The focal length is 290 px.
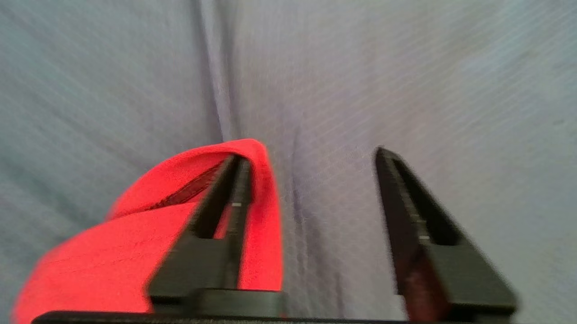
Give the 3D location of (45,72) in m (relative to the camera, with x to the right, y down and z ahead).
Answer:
(-0.156, -0.059, 0.184)

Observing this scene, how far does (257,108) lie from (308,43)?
0.063 metres

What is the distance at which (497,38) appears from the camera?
234 millimetres

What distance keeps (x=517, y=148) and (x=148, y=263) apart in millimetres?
259

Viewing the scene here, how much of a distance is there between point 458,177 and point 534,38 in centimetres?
14.4

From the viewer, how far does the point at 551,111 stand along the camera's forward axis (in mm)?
224

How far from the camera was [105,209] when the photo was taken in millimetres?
175

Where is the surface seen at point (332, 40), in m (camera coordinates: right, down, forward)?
(0.032, -0.091, 0.213)

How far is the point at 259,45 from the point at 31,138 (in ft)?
0.509

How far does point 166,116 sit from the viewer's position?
0.629 feet

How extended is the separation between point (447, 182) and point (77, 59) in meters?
0.265

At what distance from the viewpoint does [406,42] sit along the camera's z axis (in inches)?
8.77

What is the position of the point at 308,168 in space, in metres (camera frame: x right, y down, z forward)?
(0.013, 0.004, 0.194)

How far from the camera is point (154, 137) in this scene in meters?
0.188

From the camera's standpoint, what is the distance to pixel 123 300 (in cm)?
13.8

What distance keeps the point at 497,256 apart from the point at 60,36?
333 millimetres

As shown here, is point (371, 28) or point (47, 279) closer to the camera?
point (47, 279)

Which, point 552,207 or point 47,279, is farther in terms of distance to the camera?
point 552,207

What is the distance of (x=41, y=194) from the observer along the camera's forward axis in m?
0.171

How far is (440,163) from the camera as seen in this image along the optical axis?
20.7 cm
